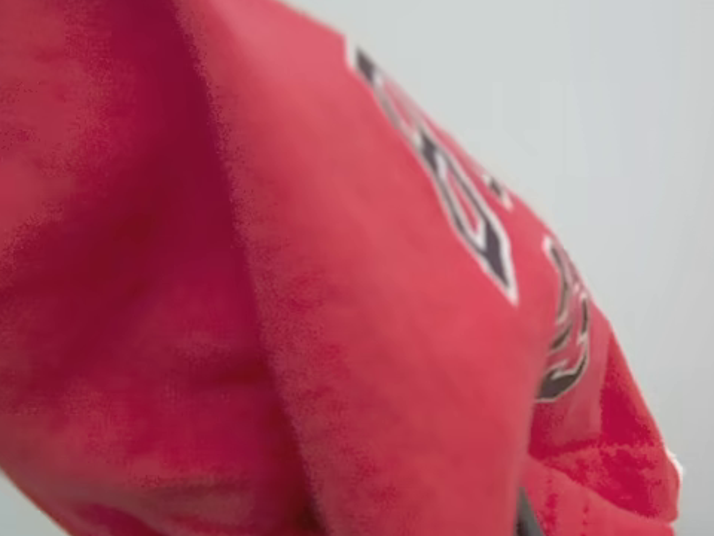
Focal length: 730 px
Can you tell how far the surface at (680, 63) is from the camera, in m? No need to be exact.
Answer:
~0.46 meters
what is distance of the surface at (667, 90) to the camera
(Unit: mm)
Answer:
~459 millimeters
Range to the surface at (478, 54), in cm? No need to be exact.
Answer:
~47 centimeters
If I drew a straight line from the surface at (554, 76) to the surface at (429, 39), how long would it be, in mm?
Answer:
~80 millimeters
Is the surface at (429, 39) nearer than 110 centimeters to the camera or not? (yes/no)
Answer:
yes
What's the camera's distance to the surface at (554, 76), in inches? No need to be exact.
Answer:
~18 inches
